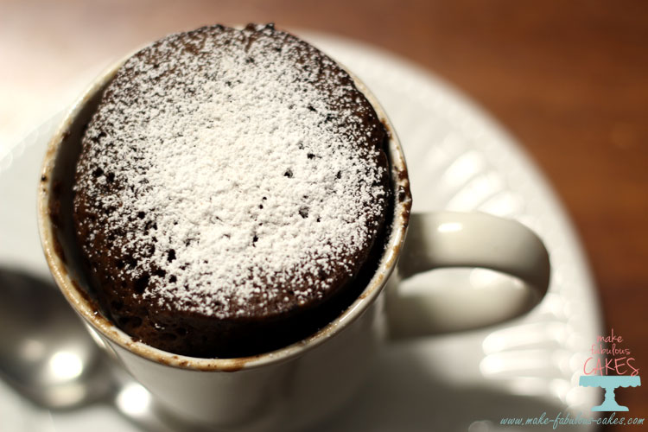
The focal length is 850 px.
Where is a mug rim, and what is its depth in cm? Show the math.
Position in the image: (219, 363)
Endpoints: (42, 246), (397, 254)
Size in the image = sqrt((397 - 42)^2 + (254 - 246)^2) = 355 px
Real size: about 7.8 cm
Distance = focal length * real size / size in the image = 850 * 7.8 / 355 = 18.7 cm
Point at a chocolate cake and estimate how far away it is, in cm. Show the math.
Position in the image: (229, 193)
Endpoints: (174, 351), (283, 32)
Size in the image = sqrt((283 - 174)^2 + (351 - 32)^2) = 337 px
Real size: about 7.5 cm
Distance = focal length * real size / size in the image = 850 * 7.5 / 337 = 18.9 cm
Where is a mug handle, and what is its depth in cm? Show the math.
Position in the image: (468, 253)
Endpoints: (387, 298), (546, 250)
Size in the image = sqrt((546 - 387)^2 + (298 - 250)^2) = 166 px
Real size: about 3.9 cm
Distance = focal length * real size / size in the image = 850 * 3.9 / 166 = 20.0 cm
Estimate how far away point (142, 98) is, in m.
0.195
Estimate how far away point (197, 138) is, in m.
0.191
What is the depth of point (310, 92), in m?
0.198
